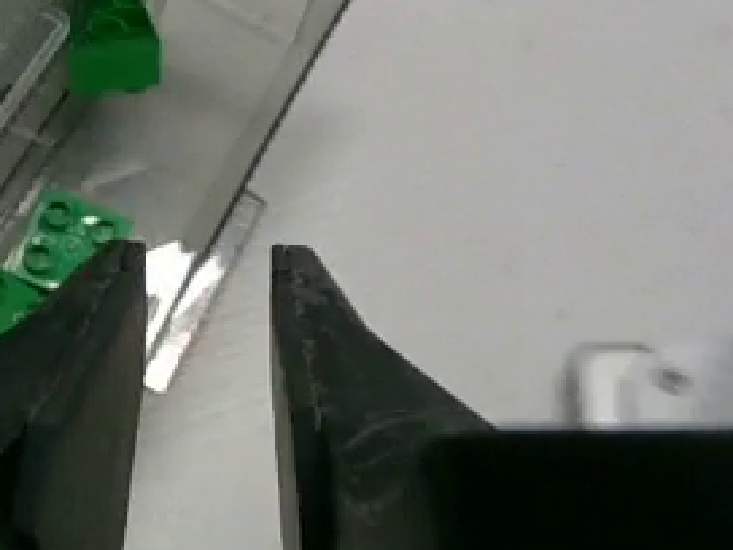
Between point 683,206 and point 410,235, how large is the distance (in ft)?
0.436

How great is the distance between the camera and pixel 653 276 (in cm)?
48.6

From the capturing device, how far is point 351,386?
3.68 inches

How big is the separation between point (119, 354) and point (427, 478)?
0.091 metres

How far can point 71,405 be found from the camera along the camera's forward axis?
9.4 centimetres

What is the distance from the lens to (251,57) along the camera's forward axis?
0.433 meters

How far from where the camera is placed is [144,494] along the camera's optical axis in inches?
15.69

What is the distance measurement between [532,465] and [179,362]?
38.8 cm

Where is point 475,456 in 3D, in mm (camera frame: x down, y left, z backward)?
(6, -4, -37)

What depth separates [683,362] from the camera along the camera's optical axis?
0.479 m

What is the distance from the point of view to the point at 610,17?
518 mm

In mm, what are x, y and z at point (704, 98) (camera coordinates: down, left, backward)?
(-86, -161, -521)

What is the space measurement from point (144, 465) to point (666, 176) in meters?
0.269

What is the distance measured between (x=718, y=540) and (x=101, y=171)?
1.344ft

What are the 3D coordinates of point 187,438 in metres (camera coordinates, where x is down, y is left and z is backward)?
(0.061, 0.069, -0.408)

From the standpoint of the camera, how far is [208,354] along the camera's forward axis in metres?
0.419

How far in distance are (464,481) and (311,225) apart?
409mm

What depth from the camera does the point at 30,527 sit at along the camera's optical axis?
80mm
